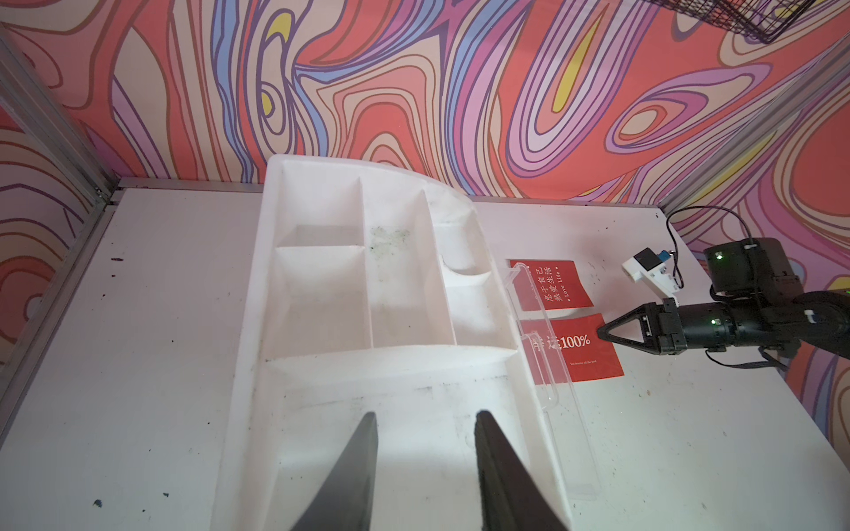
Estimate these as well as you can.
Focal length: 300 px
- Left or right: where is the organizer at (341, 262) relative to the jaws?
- left
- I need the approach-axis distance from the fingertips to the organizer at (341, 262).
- about 11.0 centimeters
